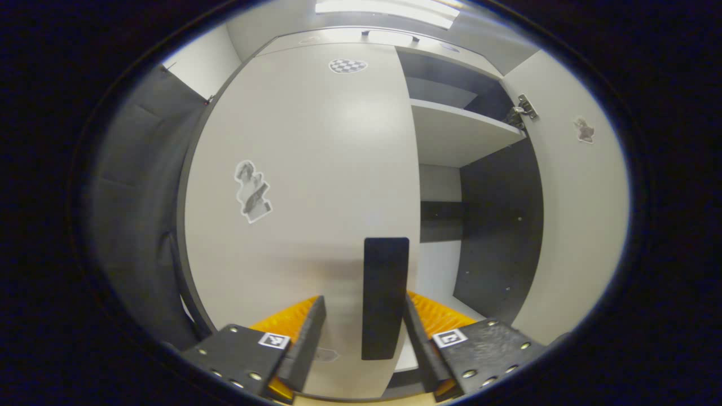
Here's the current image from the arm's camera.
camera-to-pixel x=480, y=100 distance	29 centimetres
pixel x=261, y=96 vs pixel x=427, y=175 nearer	pixel x=261, y=96
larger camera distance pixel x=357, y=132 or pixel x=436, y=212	pixel x=436, y=212
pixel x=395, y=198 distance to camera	14 centimetres
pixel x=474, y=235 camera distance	38 centimetres
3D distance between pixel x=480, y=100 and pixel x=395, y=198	41 centimetres
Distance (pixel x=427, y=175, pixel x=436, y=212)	12 centimetres
